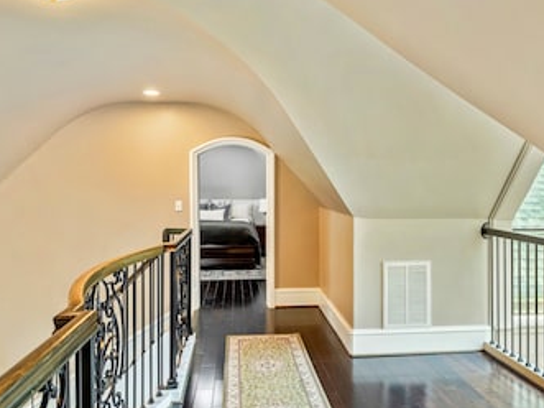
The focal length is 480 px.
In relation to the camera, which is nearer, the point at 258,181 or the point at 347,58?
the point at 347,58

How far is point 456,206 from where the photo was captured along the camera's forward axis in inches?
157

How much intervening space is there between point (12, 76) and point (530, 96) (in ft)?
11.2

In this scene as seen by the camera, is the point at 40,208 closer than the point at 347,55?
No

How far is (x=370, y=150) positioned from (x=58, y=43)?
2.29m

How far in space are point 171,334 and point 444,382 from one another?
1.98 meters

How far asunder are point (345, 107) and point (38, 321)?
4336 mm

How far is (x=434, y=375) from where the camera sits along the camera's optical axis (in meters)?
3.63

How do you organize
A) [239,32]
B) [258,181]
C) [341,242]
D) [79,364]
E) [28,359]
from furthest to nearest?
1. [258,181]
2. [341,242]
3. [239,32]
4. [79,364]
5. [28,359]

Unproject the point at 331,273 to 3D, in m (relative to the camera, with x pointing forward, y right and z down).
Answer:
(5.19, 0.64, 0.74)

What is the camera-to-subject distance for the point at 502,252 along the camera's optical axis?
409 cm

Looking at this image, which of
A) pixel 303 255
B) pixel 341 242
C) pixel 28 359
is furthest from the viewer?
pixel 303 255

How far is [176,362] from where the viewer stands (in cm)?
349

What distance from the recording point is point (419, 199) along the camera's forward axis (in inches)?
153

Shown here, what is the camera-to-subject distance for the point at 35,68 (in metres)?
3.55

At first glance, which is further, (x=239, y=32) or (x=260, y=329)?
(x=260, y=329)

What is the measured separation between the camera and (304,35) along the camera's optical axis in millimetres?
2615

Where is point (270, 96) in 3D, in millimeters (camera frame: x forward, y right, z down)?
(3380, -10, -769)

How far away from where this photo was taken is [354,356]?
4038mm

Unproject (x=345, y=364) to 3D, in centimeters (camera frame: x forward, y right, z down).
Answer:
(387, 59, 127)

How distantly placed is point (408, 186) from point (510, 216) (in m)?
1.06

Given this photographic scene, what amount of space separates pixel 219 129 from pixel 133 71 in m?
1.74

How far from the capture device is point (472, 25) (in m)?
1.45
